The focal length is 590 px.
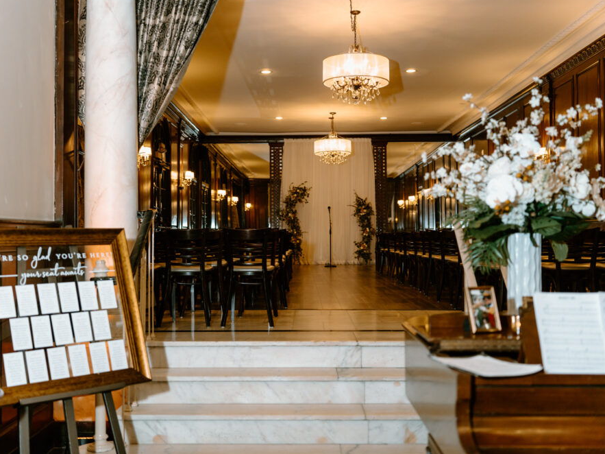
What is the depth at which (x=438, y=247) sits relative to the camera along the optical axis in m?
7.59

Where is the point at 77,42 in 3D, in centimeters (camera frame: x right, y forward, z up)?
(-153, 396, 125)

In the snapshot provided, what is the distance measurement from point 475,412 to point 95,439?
239 cm

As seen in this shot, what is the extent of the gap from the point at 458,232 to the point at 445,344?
0.96 metres

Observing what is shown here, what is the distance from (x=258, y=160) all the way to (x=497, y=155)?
1893cm

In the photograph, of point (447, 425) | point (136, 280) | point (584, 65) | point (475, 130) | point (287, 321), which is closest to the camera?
point (447, 425)

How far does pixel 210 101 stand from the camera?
37.2 feet

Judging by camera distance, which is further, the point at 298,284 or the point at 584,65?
the point at 298,284

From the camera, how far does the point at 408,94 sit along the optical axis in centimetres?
1099

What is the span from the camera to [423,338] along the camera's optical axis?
222 cm

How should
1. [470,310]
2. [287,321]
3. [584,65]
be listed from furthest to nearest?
[584,65]
[287,321]
[470,310]

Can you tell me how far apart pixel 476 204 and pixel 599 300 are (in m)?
0.62

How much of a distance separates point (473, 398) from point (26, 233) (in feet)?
5.78

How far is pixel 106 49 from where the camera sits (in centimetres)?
379

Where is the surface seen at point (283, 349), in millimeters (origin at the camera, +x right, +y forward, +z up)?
(-136, 4150, -862)

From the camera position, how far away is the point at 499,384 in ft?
6.30

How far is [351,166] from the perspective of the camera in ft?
50.9

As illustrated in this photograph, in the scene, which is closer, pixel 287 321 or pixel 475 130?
pixel 287 321

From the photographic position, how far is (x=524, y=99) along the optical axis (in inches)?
388

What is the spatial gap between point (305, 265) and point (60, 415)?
11523 mm

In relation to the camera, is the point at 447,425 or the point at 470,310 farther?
the point at 470,310

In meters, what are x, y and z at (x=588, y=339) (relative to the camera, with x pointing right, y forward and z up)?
(0.96, 1.99, -0.37)

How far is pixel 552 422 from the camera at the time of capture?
1.95m
